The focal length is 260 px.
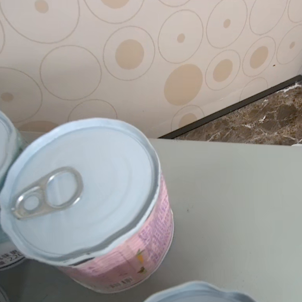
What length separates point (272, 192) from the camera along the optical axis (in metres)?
0.178

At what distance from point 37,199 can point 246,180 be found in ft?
0.440

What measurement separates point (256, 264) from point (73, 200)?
0.113 metres

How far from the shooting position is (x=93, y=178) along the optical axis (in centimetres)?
13.8

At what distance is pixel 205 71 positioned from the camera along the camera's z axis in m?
0.648

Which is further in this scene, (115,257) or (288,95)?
(288,95)

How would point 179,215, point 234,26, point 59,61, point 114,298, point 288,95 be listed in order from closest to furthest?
point 114,298 → point 179,215 → point 59,61 → point 234,26 → point 288,95

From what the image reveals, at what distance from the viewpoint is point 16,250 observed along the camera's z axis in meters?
0.170

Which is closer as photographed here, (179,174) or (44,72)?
(179,174)

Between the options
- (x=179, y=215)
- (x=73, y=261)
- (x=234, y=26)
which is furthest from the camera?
(x=234, y=26)

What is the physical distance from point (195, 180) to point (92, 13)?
38.4 cm

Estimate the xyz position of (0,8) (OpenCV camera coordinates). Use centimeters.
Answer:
(-20.0, -18.0, 43.6)

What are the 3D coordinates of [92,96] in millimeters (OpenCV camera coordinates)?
(-111, -99, 583)

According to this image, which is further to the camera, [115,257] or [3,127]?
[3,127]

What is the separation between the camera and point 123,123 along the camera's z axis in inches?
6.11

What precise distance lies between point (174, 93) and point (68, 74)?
23.8 centimetres

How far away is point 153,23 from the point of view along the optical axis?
0.525 meters

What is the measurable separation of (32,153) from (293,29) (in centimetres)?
73.2

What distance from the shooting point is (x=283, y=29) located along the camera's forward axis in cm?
64.7

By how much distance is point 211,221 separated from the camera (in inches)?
6.82

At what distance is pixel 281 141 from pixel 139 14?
420 millimetres

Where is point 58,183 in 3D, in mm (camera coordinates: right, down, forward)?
(-43, 16, 139)

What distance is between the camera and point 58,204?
0.133m
